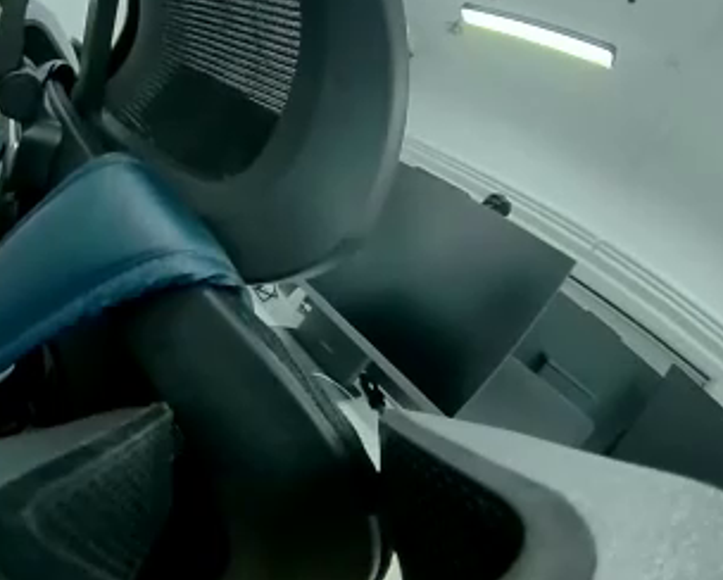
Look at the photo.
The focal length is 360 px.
> Compared with the surface at <319, 352>, is the surface at <319, 464> closer to the camera?
yes
> Is it the surface at <514, 314> or the surface at <379, 267> that's closer to the camera?
the surface at <514, 314>
> How much distance lies between the surface at <550, 72> and the surface at <379, 267>, point to point?
about 3.050 m
